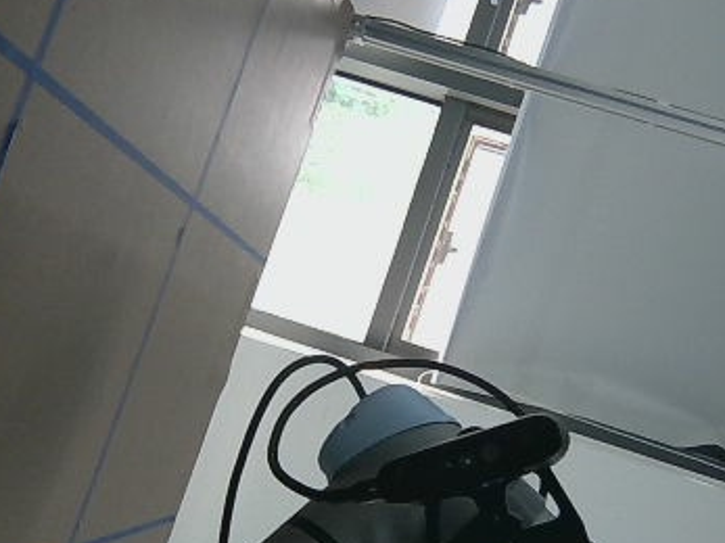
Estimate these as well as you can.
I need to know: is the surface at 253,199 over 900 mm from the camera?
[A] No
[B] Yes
[B]
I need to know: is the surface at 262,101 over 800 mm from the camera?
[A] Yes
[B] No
[A]
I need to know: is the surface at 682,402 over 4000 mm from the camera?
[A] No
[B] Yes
[A]
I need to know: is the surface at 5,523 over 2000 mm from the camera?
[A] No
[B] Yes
[A]
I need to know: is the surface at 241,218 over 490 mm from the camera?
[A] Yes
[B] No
[A]
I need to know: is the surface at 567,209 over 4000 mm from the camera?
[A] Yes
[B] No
[B]
